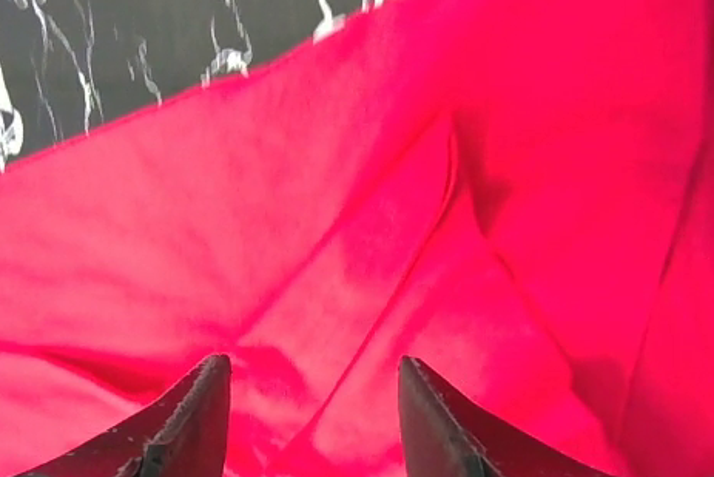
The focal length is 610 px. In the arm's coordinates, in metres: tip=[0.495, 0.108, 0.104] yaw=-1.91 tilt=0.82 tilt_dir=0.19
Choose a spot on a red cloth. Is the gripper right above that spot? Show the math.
Red cloth: at (503, 182)
Going straight down, the gripper lands at: (414, 309)
Error right in the picture ≈ 0.029 m
Error up in the picture ≈ 0.044 m
Picture right, in the arm's axes = (cos(yaw), sin(yaw)) = (cos(-1.91), sin(-1.91)) = (-0.333, -0.943)
Picture up, in the arm's axes = (-sin(yaw), cos(yaw)) = (0.943, -0.333)
Move = error right × picture right + error up × picture up = 0.029 × (-0.333, -0.943) + 0.044 × (0.943, -0.333) = (0.032, -0.042) m
New position = tip + move = (0.495, 0.108) + (0.032, -0.042) = (0.527, 0.066) m
Distance to move = √(0.032² + (-0.042)²) = 0.053 m
Lined up (within 0.02 m)? 0.053 ≥ 0.02, so no
